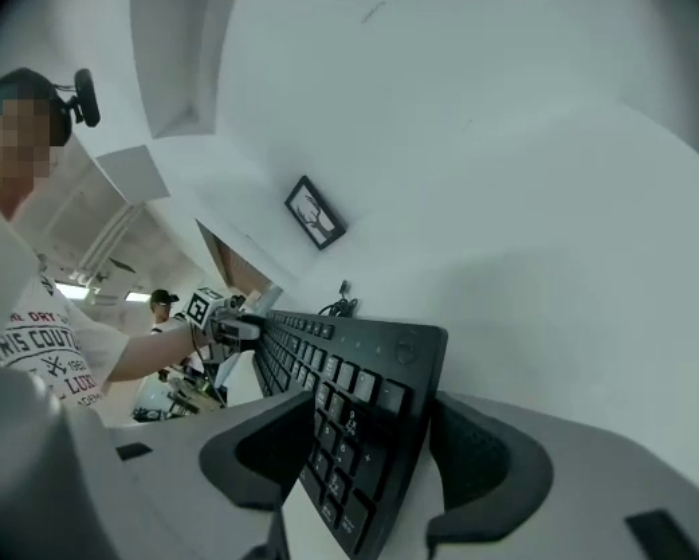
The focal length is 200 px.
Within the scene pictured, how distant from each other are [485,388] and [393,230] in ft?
0.884

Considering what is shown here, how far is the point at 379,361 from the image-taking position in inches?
4.26

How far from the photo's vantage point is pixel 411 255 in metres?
0.221

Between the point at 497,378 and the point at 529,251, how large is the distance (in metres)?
0.088

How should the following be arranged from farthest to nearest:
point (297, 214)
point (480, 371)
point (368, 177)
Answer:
point (297, 214) → point (368, 177) → point (480, 371)

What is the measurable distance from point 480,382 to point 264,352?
30.3cm

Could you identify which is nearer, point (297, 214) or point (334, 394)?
point (334, 394)

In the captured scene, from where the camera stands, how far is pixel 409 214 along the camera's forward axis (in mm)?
307

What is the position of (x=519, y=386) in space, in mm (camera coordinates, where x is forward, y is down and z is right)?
(67, 48, 77)

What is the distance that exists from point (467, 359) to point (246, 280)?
9.102 feet

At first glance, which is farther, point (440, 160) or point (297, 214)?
point (297, 214)

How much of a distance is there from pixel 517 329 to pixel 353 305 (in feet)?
0.590

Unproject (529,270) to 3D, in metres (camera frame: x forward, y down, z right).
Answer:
(0.098, -0.008, 0.111)

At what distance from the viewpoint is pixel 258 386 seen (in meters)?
0.323

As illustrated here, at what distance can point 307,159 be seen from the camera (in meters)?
0.490

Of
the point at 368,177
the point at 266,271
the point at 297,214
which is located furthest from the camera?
the point at 266,271

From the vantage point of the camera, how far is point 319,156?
1.518 feet

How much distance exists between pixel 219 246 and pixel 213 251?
82mm

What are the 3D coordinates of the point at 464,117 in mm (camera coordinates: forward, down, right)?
(239, -257, 170)

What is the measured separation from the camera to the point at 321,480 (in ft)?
0.323

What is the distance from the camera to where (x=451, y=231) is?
19.0 cm

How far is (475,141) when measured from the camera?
0.259 m

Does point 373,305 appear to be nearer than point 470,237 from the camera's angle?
No
